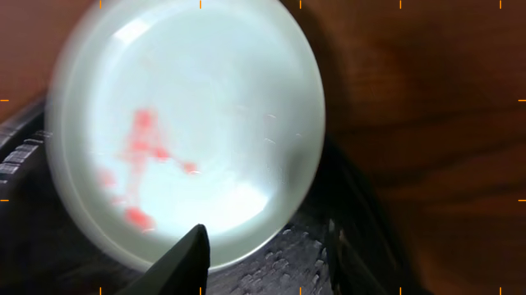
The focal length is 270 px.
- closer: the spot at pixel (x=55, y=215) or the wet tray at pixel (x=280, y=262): The wet tray at pixel (x=280, y=262)
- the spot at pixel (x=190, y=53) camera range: 17.6 centimeters
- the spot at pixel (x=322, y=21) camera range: 18.5 centimeters
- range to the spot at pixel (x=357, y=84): 17.2 centimeters
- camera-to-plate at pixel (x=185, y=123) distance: 17.4 centimeters
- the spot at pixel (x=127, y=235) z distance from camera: 17.3 centimeters
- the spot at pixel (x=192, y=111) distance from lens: 17.3 centimeters
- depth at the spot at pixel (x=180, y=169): 17.2 centimeters
